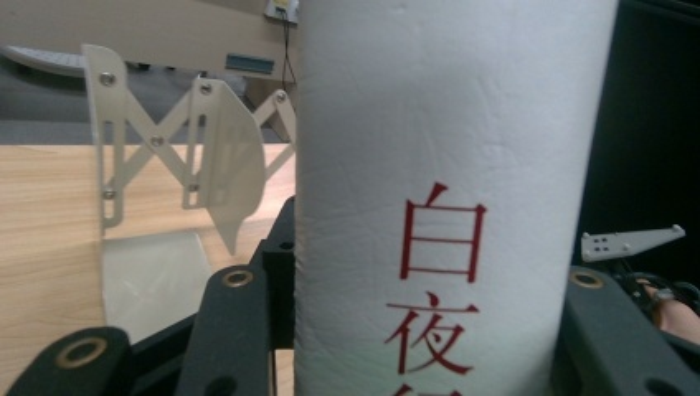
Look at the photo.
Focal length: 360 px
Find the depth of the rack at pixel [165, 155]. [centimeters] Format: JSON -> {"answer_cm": 30.7}
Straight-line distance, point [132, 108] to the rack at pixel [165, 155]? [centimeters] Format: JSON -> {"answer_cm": 5.0}
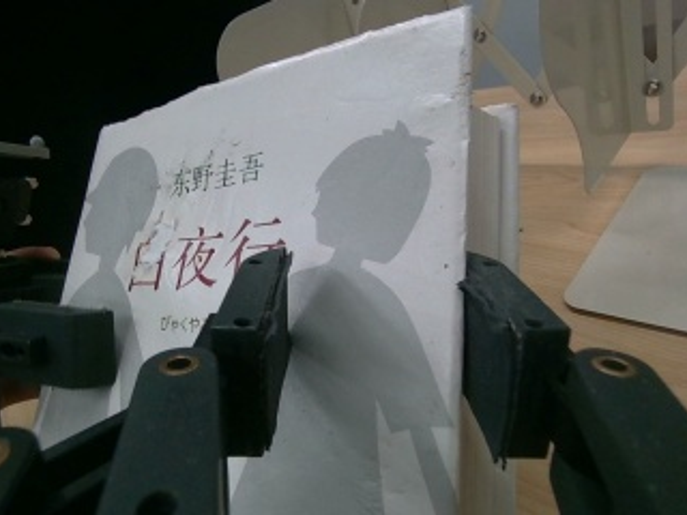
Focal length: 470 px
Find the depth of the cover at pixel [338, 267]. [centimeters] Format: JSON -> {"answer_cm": 10.0}
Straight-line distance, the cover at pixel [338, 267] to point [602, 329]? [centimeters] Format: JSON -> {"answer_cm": 16.3}
